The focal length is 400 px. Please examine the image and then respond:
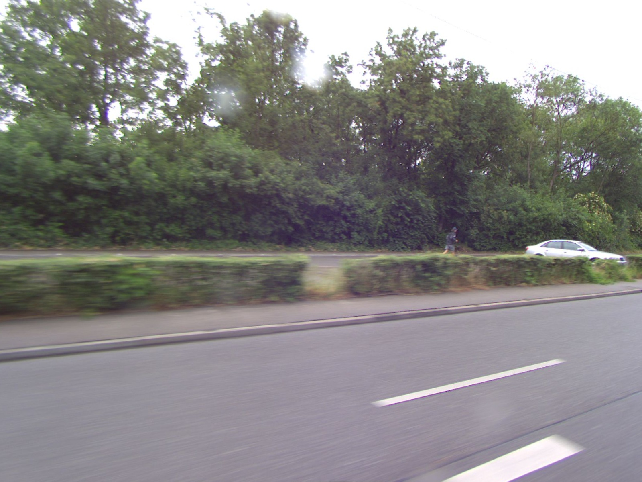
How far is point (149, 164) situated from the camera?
22782 millimetres

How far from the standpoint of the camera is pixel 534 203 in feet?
115

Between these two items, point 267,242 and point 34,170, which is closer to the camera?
point 34,170

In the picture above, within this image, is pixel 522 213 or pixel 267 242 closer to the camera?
pixel 267 242

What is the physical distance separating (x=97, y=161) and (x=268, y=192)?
927 centimetres

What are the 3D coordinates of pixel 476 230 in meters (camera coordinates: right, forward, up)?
(15.09, 37.66, 0.98)

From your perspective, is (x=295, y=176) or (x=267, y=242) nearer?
(x=267, y=242)

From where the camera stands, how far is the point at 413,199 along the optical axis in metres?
31.6

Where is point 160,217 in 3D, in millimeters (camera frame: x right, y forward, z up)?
(-9289, 23556, 1285)

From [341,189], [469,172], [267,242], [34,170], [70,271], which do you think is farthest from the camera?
[469,172]

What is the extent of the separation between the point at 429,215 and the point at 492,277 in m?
24.3

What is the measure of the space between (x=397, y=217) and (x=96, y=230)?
20730 mm

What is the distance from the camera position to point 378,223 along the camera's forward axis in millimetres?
30995

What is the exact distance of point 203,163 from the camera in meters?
24.6

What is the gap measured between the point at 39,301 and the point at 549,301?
1099cm

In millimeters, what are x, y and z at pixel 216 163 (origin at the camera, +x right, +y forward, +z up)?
(-6048, 23377, 4341)

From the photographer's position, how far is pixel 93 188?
68.1 ft

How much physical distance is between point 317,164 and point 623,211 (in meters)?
43.3

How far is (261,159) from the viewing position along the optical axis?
80.4 ft

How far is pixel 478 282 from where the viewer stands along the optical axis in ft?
37.3

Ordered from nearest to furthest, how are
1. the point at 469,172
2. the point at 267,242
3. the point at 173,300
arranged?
1. the point at 173,300
2. the point at 267,242
3. the point at 469,172

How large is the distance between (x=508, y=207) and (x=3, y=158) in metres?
36.2

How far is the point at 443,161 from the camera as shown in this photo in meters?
34.4
